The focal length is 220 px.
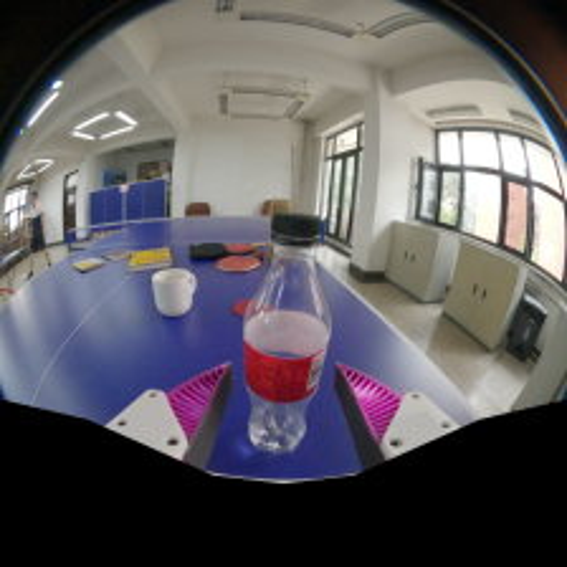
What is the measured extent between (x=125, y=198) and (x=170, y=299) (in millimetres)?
6777

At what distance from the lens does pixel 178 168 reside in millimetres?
4947

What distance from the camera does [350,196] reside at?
4.476 meters

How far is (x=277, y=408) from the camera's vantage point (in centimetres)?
16.5

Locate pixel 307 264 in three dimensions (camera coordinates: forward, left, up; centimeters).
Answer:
(15.3, -1.6, 1.3)

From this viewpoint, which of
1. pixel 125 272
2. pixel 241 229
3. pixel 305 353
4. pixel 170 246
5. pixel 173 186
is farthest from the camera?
pixel 173 186

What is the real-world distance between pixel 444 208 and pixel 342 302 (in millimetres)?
3874

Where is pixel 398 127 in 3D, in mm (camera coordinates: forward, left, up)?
(2396, -1765, 2381)

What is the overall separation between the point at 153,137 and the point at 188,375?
7.204m

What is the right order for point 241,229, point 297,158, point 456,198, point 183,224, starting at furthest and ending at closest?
point 297,158
point 456,198
point 183,224
point 241,229

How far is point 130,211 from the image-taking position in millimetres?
5079

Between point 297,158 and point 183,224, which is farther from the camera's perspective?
point 297,158

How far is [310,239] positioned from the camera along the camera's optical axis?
0.470 ft

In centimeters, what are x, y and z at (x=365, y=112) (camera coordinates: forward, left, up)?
(256.5, -132.1, 274.3)

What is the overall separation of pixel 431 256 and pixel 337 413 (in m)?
2.677

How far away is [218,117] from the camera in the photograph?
15.932ft

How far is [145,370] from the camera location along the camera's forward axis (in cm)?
28.5

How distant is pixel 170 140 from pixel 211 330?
860.9cm

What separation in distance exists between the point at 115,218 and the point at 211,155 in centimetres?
350.6

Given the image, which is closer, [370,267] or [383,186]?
[383,186]

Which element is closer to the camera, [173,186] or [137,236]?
[137,236]

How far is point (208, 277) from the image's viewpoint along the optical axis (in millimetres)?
702

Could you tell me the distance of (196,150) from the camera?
16.796 feet
